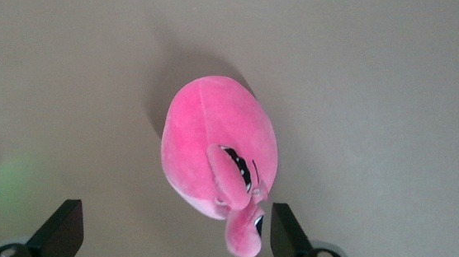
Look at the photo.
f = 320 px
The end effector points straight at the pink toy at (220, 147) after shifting 0.031 m right and 0.008 m up.
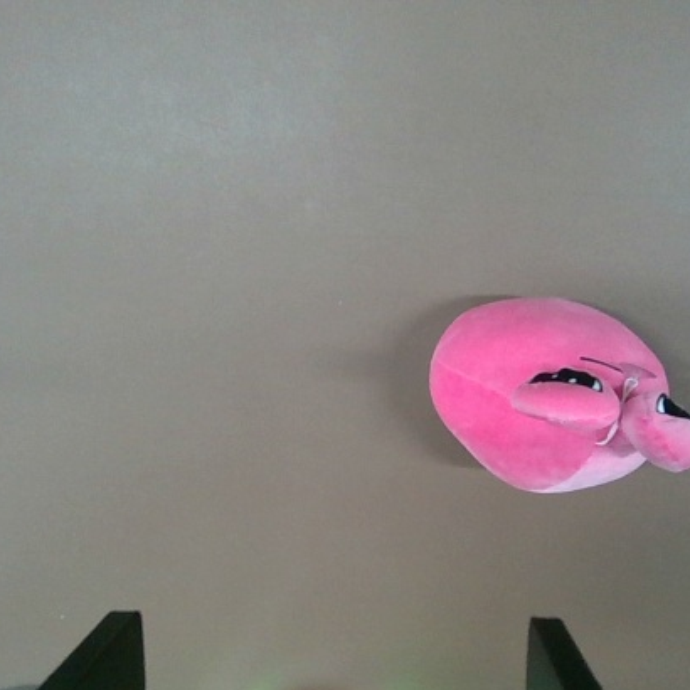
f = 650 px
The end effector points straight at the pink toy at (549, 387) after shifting 0.116 m right and 0.056 m up.
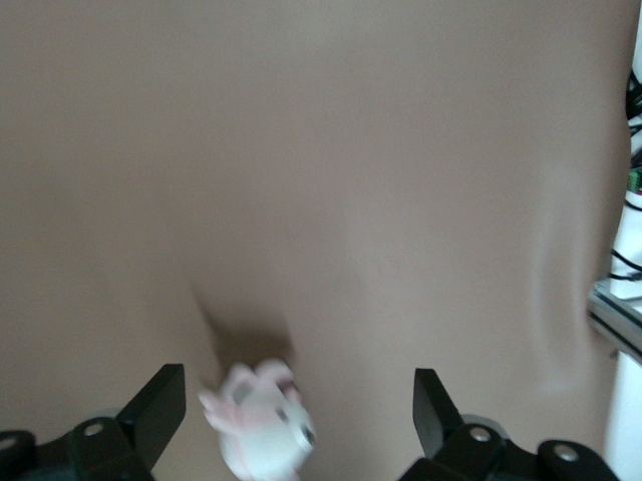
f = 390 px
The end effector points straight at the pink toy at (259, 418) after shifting 0.070 m left and 0.178 m down.
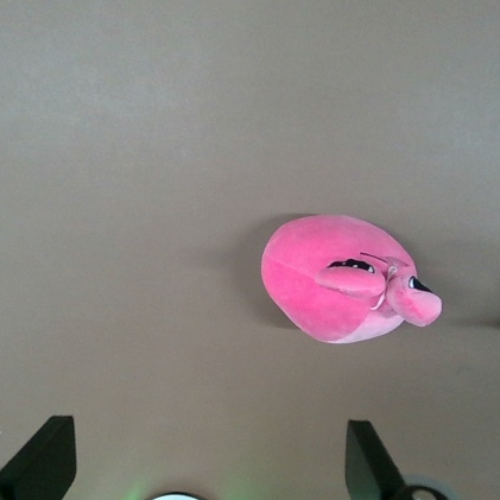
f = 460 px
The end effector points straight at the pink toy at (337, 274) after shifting 0.102 m right and 0.038 m up.
